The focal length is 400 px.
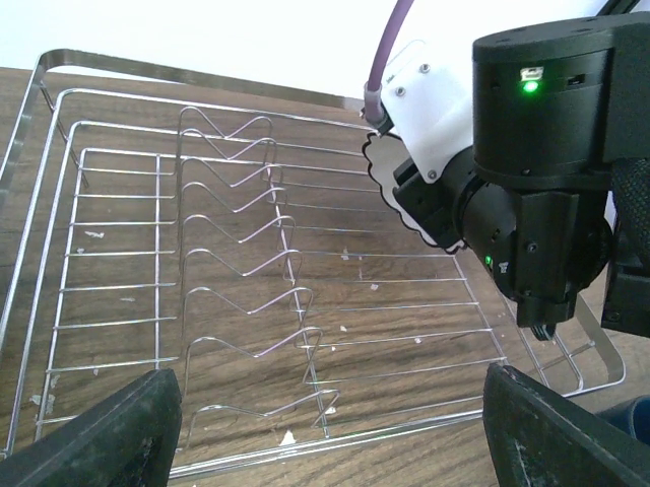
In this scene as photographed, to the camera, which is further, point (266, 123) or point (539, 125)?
point (266, 123)

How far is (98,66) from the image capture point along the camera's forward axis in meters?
0.30

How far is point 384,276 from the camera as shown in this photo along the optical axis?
42.1 centimetres

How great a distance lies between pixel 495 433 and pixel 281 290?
0.952ft

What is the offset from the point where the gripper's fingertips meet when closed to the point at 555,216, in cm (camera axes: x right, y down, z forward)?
(9.7, -4.8, 7.5)

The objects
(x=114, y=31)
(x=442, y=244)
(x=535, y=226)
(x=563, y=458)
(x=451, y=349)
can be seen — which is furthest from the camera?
(x=114, y=31)

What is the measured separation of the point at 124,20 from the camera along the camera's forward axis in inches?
16.87

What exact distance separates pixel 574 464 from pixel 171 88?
543 mm

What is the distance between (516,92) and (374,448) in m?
0.27

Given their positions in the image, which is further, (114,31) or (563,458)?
(114,31)

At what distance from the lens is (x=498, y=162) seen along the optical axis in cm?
17.1

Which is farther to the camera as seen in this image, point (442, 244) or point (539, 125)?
point (442, 244)

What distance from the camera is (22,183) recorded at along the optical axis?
345 mm

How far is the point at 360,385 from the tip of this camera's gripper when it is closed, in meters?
0.26

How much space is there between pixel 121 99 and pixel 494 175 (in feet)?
1.43

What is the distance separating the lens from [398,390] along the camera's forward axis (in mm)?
345

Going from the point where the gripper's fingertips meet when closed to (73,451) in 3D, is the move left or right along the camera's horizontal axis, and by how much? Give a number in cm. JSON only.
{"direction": "left", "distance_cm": 3.8}

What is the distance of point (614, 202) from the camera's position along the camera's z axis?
6.10 inches

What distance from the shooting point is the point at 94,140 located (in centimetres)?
40.2

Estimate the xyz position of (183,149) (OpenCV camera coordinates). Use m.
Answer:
(-0.160, -0.107, 0.434)

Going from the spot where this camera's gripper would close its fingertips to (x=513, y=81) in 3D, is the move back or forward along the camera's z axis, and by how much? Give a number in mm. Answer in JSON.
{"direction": "forward", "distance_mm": 55}

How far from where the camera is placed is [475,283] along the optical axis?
0.46m

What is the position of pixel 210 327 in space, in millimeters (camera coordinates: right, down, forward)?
(-96, 65, 323)

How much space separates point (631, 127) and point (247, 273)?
0.964 feet

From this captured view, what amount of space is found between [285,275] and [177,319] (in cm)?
10.6

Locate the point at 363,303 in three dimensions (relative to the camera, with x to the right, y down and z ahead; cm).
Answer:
(3.3, 5.6, 38.9)

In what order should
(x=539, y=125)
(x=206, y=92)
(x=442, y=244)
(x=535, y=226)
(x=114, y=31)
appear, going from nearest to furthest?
(x=539, y=125)
(x=535, y=226)
(x=442, y=244)
(x=114, y=31)
(x=206, y=92)
